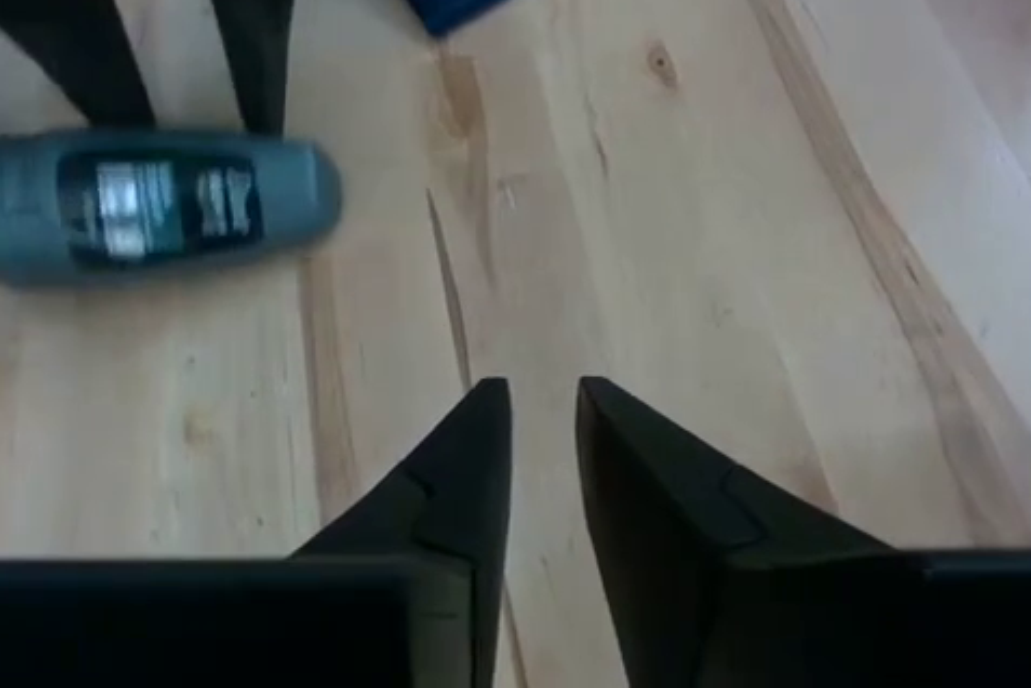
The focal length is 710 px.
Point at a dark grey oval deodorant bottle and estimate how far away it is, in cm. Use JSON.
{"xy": [76, 206], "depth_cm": 18.2}
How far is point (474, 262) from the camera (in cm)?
21.1
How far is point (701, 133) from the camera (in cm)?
22.1
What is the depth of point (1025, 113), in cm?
21.4
